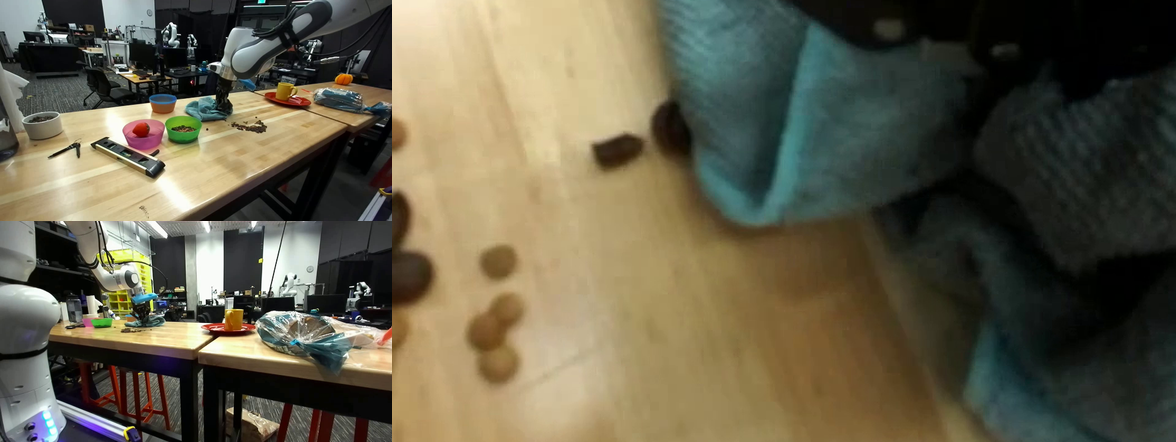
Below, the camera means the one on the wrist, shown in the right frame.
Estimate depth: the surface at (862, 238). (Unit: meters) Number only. 0.201
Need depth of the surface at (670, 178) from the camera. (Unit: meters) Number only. 0.202
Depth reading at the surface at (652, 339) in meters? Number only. 0.189
